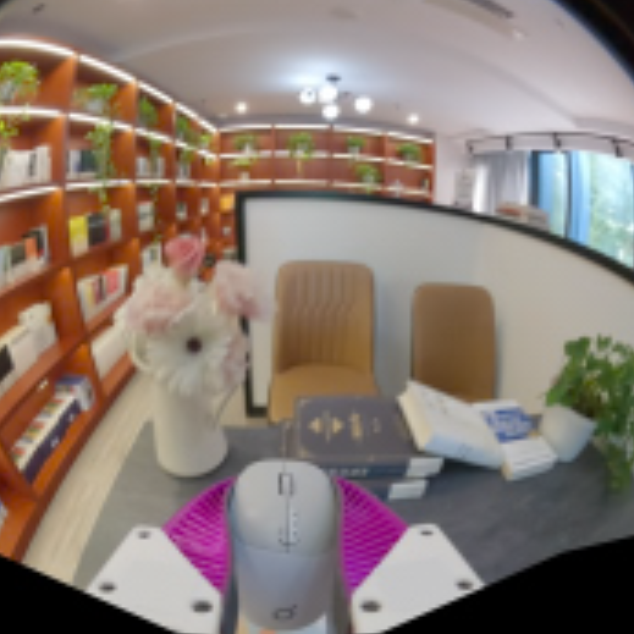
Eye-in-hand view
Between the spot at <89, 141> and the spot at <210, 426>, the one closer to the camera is the spot at <210, 426>.
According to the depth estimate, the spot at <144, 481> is 42 centimetres from the camera.
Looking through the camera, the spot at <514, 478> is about 45 centimetres away.
